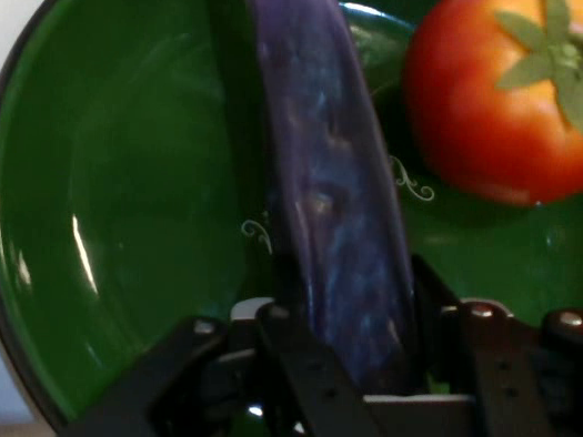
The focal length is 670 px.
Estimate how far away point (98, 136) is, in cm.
23.0
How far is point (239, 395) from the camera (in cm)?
13.4
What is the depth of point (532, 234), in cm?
24.0
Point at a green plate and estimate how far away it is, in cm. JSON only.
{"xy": [120, 186], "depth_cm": 22.9}
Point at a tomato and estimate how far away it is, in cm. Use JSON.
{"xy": [500, 135], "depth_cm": 19.5}
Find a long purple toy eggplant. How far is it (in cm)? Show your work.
Location: (334, 175)
Edge pixels: (274, 160), (382, 138)
Size in the image = sqrt((382 - 274)^2 + (160 - 138)^2) = 110 px
True size ≈ 2.9 cm
Depth = focal length * true size / size in the image = 670 * 2.9 / 110 = 17.7 cm
